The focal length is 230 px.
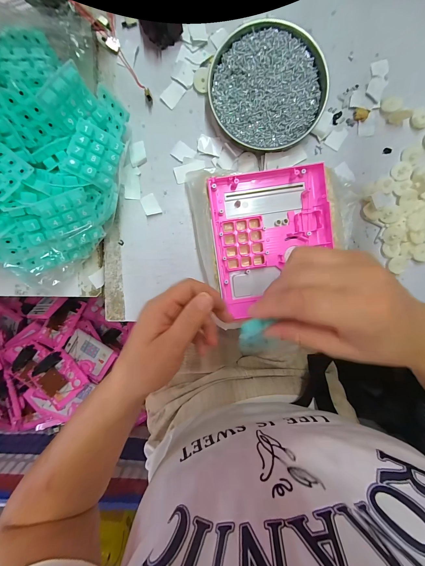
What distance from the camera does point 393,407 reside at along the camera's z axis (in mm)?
780

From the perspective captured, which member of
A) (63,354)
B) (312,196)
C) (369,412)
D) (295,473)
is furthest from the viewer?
(63,354)

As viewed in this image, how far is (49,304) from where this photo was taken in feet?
2.535

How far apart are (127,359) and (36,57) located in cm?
31.0

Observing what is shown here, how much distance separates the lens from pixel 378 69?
0.287 m

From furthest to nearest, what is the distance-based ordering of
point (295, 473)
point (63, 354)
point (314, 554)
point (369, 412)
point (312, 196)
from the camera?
point (63, 354), point (369, 412), point (312, 196), point (295, 473), point (314, 554)

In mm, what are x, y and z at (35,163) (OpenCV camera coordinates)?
(-193, -130, 252)

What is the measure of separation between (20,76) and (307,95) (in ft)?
0.981

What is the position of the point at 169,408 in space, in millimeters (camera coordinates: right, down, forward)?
(-74, 216, 397)

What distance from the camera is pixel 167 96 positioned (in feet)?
0.944

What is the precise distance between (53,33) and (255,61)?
219 millimetres

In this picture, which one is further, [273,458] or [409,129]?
[409,129]

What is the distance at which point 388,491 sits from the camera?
167 mm

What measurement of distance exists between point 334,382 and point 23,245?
500mm

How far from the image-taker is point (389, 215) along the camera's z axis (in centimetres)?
30.0

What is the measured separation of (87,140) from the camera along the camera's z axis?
246mm

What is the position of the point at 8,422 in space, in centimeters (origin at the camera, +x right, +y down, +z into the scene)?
(-75.4, 51.7, 85.9)

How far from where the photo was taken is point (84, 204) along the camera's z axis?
0.813 feet

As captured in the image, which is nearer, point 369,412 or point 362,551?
point 362,551

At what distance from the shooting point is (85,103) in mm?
241

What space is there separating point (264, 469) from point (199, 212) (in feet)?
0.831

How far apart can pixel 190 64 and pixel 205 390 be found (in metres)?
0.449

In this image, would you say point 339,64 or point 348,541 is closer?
point 348,541
